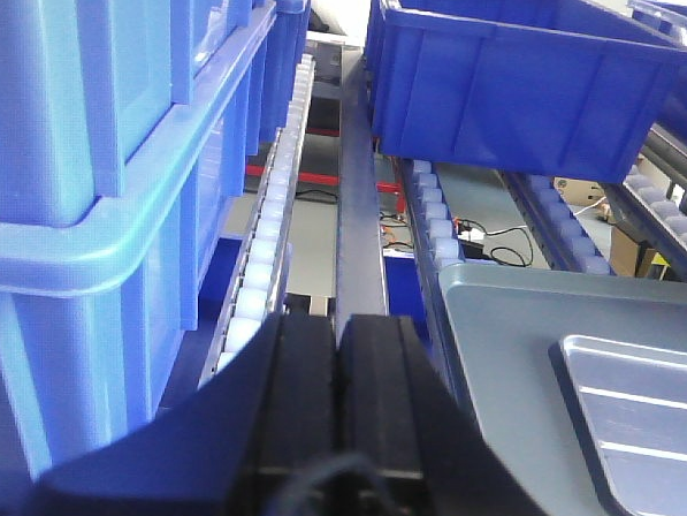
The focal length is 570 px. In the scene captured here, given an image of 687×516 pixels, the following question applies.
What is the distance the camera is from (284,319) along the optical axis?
0.113 m

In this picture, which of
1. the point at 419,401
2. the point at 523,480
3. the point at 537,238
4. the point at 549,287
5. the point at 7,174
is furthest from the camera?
the point at 537,238

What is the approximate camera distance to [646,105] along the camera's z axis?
643 millimetres

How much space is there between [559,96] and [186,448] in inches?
25.56

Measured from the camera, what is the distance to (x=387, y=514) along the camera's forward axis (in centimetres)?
7.3

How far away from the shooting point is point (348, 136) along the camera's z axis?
685 millimetres

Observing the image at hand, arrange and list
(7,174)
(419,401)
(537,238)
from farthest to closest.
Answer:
(537,238) > (7,174) > (419,401)

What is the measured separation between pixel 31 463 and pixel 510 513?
0.248 m

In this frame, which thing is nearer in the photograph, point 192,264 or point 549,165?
point 192,264

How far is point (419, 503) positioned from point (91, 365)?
0.607ft

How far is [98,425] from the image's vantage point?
243mm

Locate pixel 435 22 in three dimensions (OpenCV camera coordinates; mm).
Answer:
(95, -244, 585)

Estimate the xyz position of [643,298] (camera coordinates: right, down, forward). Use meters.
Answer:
(0.252, 0.034, 0.492)

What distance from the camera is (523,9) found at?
39.01 inches

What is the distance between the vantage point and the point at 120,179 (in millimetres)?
208

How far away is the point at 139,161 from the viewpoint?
23.4 cm

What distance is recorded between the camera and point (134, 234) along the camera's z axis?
0.651 feet

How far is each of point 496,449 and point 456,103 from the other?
1.385 ft

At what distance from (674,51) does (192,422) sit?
0.686m

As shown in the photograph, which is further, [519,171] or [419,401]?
[519,171]

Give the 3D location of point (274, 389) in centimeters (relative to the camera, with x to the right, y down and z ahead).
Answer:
(-1.1, 2.1, 9.0)

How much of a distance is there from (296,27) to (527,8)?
1.620ft

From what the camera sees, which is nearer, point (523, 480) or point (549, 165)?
point (523, 480)
